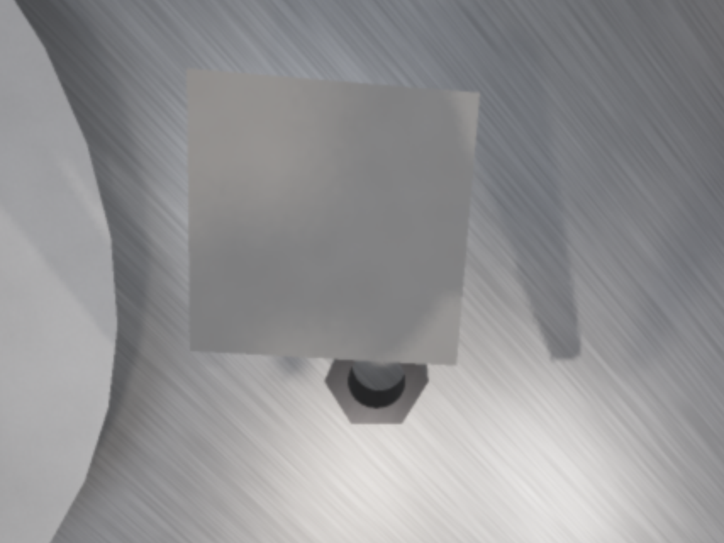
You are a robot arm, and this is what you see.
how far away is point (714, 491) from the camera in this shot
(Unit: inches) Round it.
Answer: 6 inches
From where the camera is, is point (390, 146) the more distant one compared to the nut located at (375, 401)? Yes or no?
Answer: no
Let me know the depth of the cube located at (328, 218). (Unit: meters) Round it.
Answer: 0.10 meters
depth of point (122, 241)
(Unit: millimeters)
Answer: 165 millimeters
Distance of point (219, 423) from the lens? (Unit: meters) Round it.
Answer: 0.17 meters
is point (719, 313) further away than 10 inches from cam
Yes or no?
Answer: no
